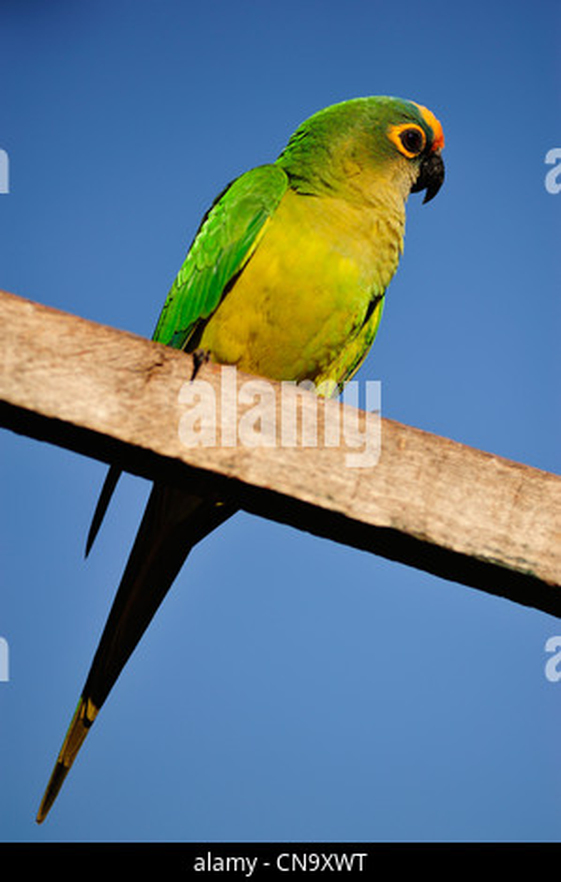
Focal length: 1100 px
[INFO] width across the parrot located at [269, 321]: 61 millimeters
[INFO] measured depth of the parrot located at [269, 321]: 320 millimeters
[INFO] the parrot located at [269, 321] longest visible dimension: 240 millimeters
